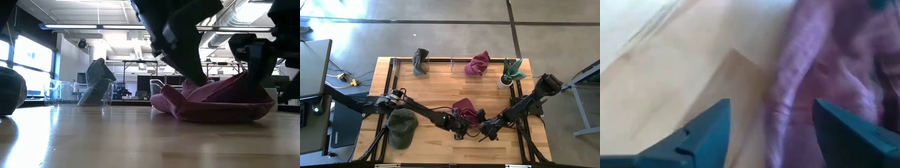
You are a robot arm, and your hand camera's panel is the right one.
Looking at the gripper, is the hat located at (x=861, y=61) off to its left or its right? My answer: right.
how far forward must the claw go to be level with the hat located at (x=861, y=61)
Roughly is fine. Approximately 7 cm.
